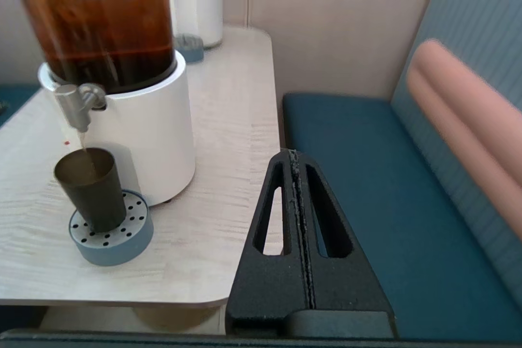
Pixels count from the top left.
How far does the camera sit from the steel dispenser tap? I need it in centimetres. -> 37.1
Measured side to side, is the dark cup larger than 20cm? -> No
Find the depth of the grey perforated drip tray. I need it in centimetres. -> 46.9
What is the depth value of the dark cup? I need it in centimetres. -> 41.1
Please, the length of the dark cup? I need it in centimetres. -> 12.7
